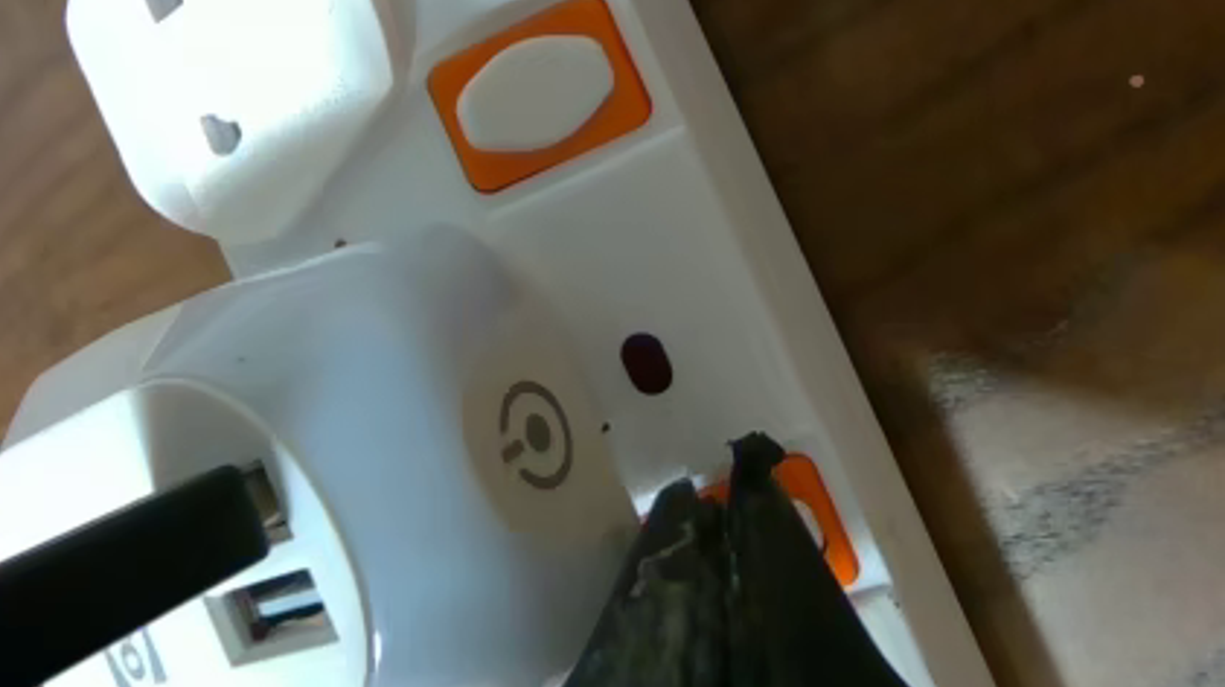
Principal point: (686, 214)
What is the camera-relative position of the white adapter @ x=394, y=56, in cm, with the axes x right, y forward, z up?
(-3.1, 10.1, 1.7)
Estimate the offset from the camera to the orange switch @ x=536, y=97 in cm, expressed along x right, y forward, z up.
(-1.6, 10.2, 1.3)
